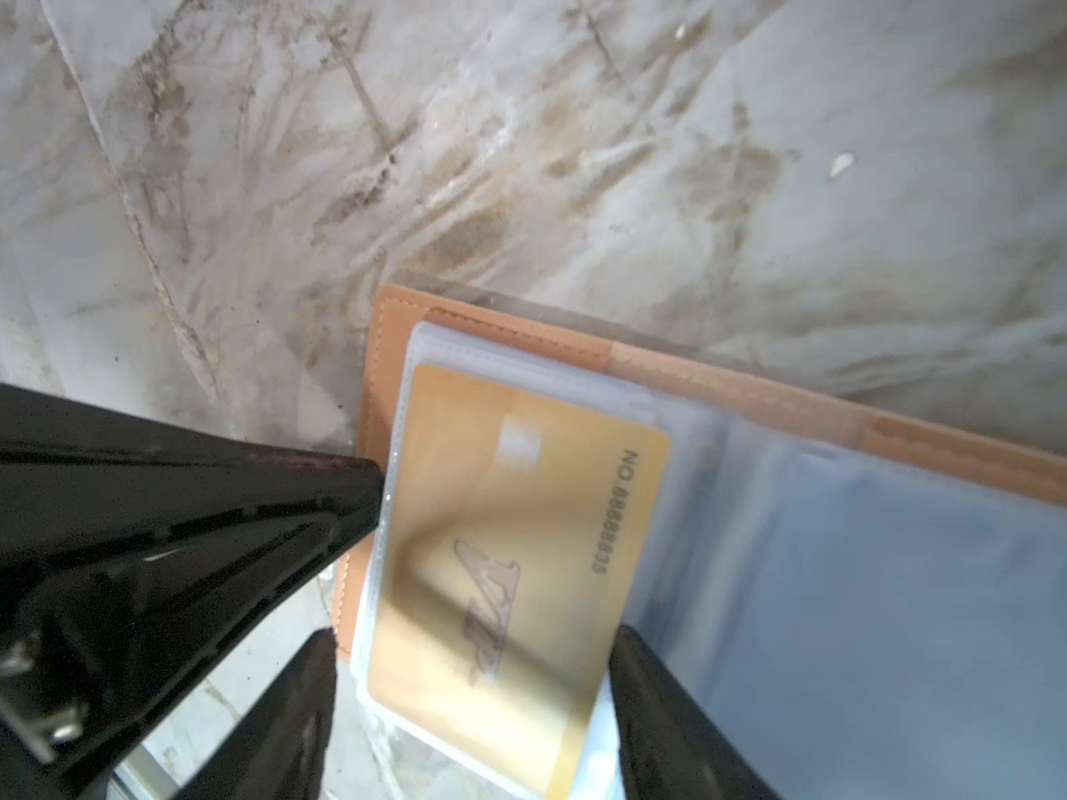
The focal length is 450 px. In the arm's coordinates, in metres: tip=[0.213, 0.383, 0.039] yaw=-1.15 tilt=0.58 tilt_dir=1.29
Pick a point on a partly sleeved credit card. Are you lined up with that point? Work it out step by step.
Partly sleeved credit card: at (506, 553)
Going straight down, the gripper lands at: (483, 643)
Error right in the picture: about 0.005 m
Error up in the picture: about 0.020 m
Picture right, in the arm's axes = (cos(yaw), sin(yaw)) = (cos(-1.15), sin(-1.15)) = (0.408, -0.913)
Picture up, in the arm's axes = (-sin(yaw), cos(yaw)) = (0.913, 0.408)
Move = error right * picture right + error up * picture up = 0.005 * (0.408, -0.913) + 0.020 * (0.913, 0.408) = (0.020, 0.004) m
Target = tip + move = (0.213, 0.383) + (0.020, 0.004) = (0.233, 0.387) m
Distance to move = sqrt(0.020^2 + 0.004^2) = 0.02040 m
Lined up (within 0.02 m)? 0.02040 >= 0.02, so no
